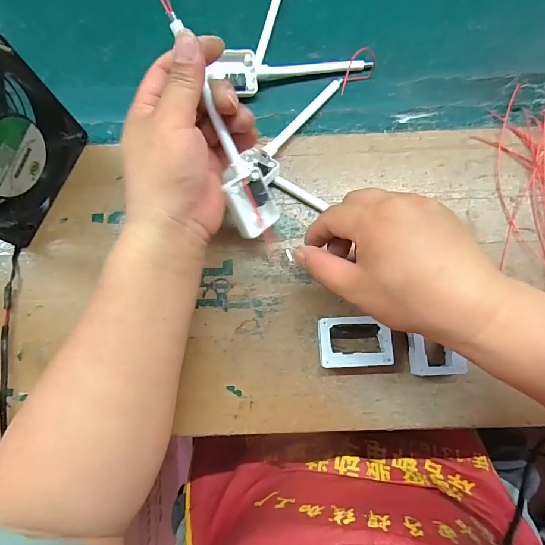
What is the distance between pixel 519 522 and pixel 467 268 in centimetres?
30.5

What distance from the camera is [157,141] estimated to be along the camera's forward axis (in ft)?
0.73

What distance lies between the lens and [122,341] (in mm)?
230

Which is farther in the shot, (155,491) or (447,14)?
(155,491)

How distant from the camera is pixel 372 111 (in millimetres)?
356

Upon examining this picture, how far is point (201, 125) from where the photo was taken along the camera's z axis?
0.909ft

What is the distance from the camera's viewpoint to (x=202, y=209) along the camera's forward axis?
0.25 meters

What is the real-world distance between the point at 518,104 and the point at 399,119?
0.11 m

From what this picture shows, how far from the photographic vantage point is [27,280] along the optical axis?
0.32 meters

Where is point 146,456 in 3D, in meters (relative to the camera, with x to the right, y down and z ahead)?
(-0.087, 0.127, 0.247)

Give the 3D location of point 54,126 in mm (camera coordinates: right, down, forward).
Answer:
(-184, -122, 312)

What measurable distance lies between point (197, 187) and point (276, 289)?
118 millimetres

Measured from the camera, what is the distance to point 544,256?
0.32 meters

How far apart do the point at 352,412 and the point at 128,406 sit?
172 millimetres

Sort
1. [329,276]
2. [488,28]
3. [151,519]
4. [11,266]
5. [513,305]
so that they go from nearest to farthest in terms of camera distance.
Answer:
[513,305] → [329,276] → [11,266] → [488,28] → [151,519]

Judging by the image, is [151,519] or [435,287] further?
[151,519]

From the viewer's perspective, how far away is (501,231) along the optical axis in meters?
0.33

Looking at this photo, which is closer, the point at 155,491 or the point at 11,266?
the point at 11,266

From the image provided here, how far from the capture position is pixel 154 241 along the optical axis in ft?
0.76

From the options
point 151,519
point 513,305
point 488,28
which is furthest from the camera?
point 151,519

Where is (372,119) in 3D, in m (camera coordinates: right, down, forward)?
(0.094, -0.144, 0.353)

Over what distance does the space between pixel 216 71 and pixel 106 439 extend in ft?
1.03

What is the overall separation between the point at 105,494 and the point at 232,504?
17.6cm
